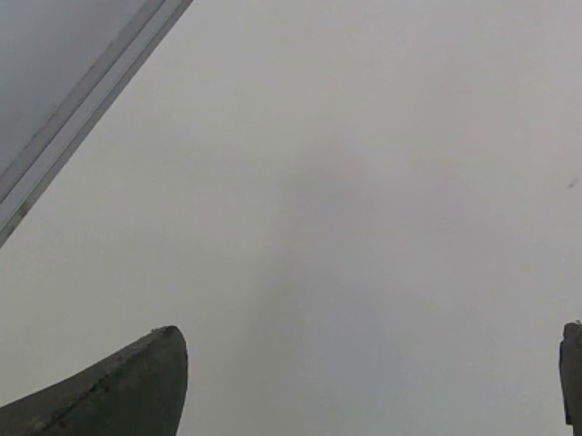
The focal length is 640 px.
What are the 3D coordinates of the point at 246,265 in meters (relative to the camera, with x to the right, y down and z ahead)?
(-0.020, 0.023, 0.302)

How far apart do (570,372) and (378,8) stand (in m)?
0.326

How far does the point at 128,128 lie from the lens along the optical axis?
37.1 cm

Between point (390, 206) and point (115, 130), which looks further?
point (115, 130)

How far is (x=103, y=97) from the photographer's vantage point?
16.62 inches

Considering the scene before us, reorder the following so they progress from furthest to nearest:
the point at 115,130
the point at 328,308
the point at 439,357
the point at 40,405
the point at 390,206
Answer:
1. the point at 115,130
2. the point at 390,206
3. the point at 328,308
4. the point at 439,357
5. the point at 40,405

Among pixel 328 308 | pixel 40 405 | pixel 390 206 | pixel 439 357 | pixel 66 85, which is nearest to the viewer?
pixel 40 405

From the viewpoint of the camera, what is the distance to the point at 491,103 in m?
0.348

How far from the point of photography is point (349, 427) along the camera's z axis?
0.245 metres

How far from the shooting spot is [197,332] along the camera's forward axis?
0.282 metres

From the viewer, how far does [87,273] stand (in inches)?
12.28

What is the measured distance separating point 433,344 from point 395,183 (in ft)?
0.303

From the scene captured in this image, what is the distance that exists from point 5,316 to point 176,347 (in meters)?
0.191

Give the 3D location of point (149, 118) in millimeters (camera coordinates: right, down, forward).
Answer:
(-77, -55, 375)

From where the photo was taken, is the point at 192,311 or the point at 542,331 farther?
the point at 192,311

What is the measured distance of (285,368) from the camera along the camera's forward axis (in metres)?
0.265

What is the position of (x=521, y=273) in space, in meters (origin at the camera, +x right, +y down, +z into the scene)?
(0.104, 0.025, 0.277)

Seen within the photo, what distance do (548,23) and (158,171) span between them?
0.819ft

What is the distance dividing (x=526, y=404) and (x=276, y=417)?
0.100 meters

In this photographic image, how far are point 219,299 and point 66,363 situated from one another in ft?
0.226

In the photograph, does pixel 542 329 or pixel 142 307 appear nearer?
pixel 542 329

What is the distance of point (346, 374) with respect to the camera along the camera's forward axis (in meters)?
0.259

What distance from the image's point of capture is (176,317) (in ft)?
0.949
